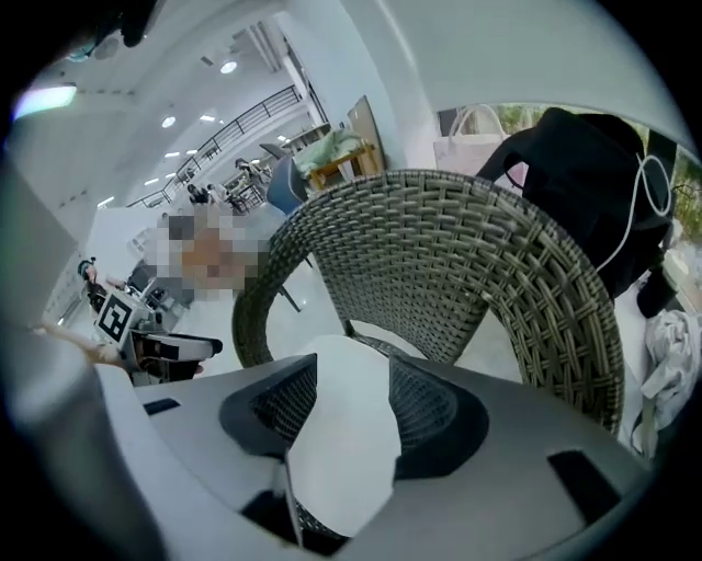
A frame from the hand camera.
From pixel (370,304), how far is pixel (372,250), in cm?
It comes to 10.4 centimeters.
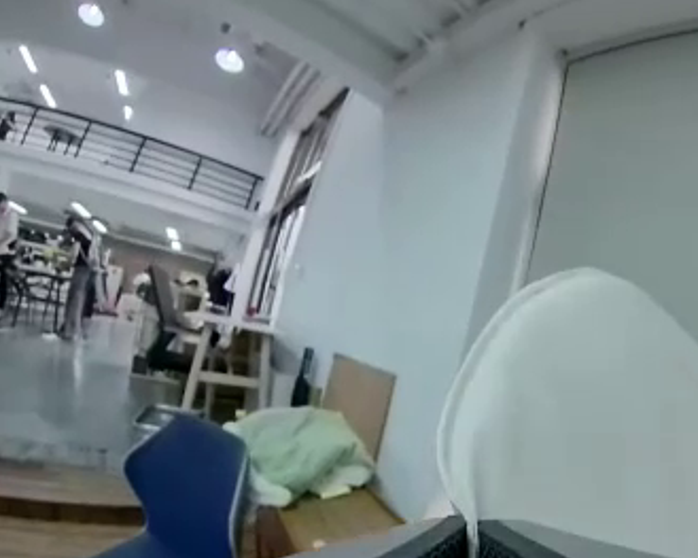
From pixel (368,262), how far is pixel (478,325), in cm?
It comes to 85.2 centimeters.
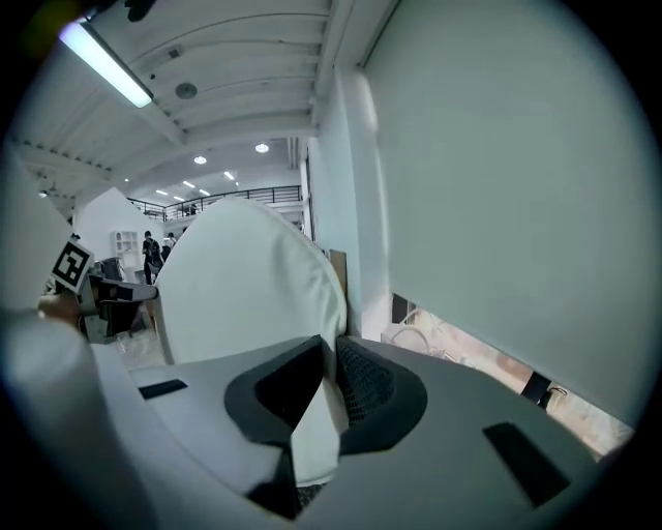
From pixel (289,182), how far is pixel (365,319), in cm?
It comes to 714.3 centimeters.
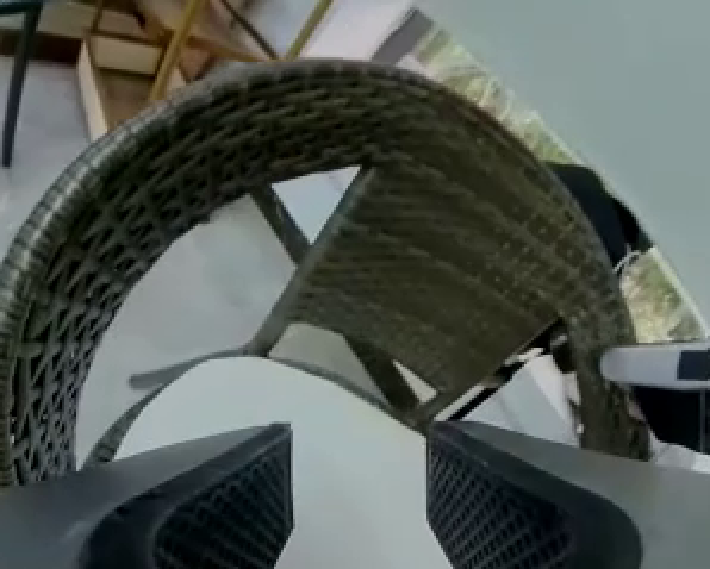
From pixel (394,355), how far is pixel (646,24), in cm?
It comes to 93.7 centimeters.
